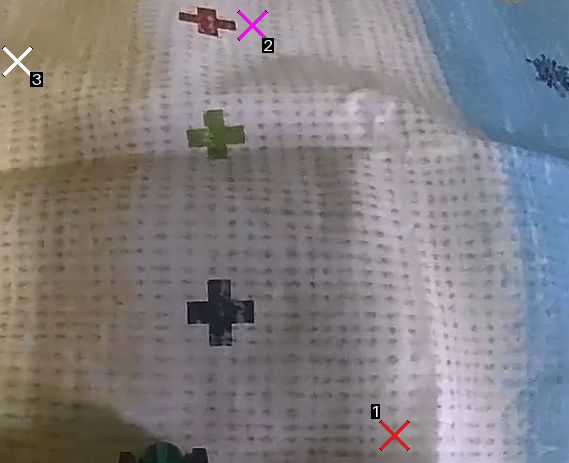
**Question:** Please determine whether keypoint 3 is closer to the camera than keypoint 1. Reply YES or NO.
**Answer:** NO

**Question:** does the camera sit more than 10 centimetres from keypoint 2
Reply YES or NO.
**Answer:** YES

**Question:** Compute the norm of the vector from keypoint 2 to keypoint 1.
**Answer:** 14.0 centimetres

